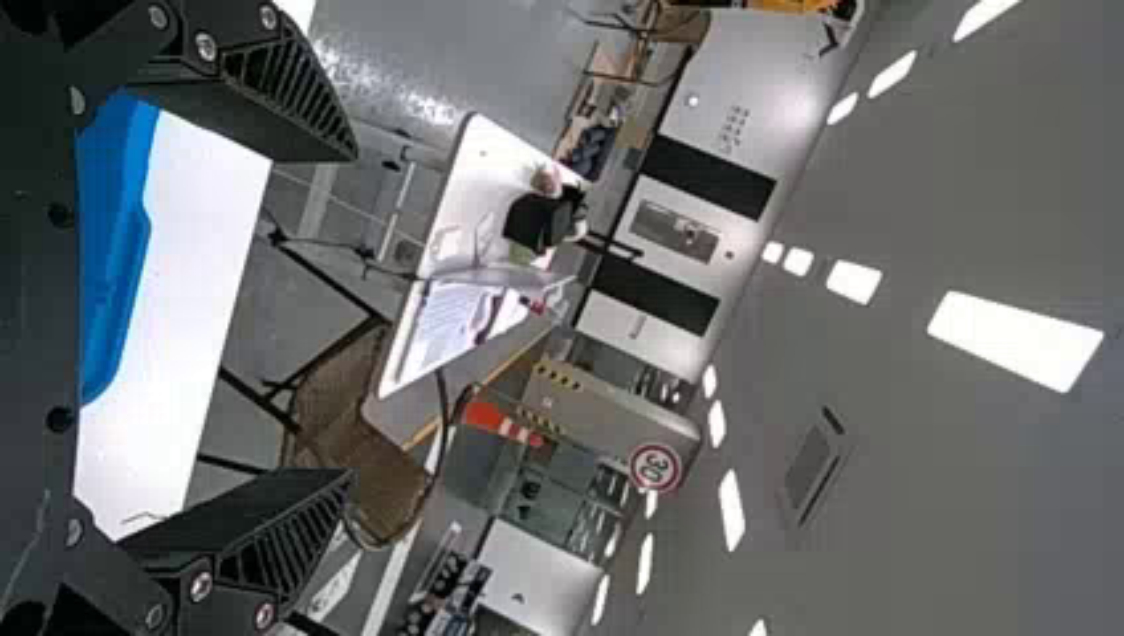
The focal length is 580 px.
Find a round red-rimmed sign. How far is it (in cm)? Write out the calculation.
Pixel: (653, 465)
Endpoints: (656, 443), (656, 491)
Apparent size = 491 - 443 = 48 px
True size ≈ 42.4 cm
Depth = focal length * true size / apparent size = 580 * 42.4 / 48 = 512.3 cm
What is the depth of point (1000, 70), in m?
3.835
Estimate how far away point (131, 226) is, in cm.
32.3
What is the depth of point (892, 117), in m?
5.701
